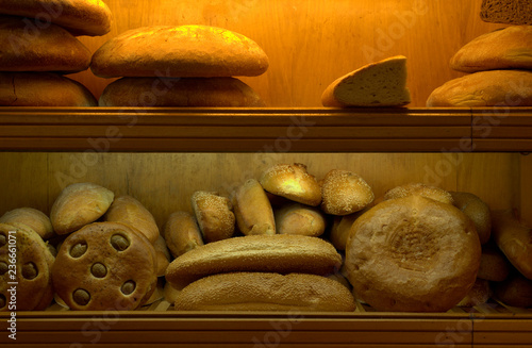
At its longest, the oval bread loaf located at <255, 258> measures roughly 32 centimeters.
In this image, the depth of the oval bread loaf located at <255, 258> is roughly 157 centimeters.
